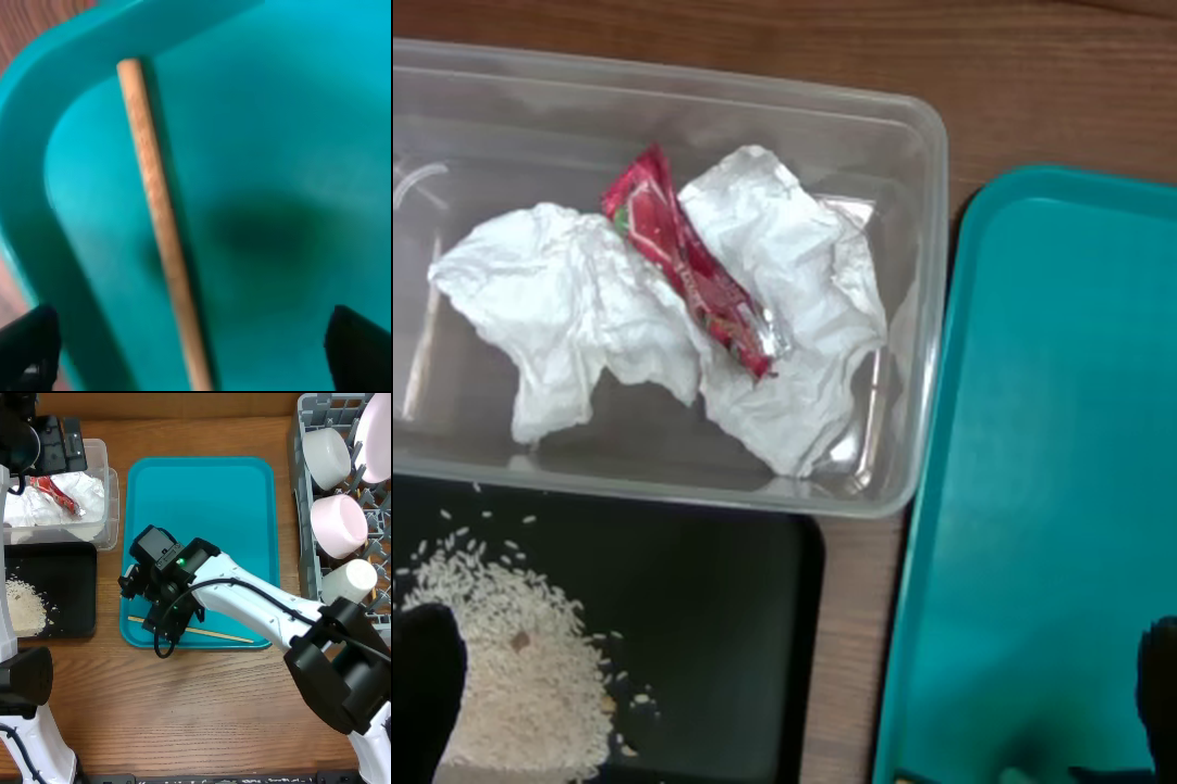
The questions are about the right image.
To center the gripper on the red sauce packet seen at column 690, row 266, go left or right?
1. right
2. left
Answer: 2. left
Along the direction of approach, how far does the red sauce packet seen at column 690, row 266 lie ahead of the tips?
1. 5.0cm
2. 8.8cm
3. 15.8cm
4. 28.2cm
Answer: 4. 28.2cm
